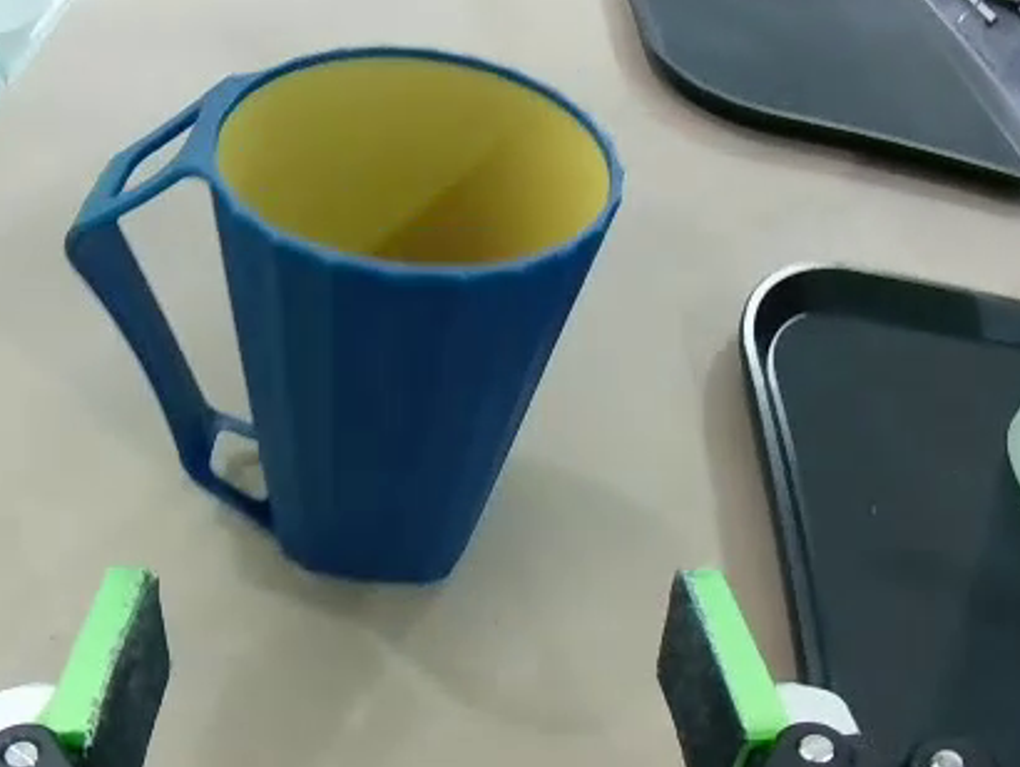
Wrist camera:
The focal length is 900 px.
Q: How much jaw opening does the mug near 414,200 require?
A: 10 cm
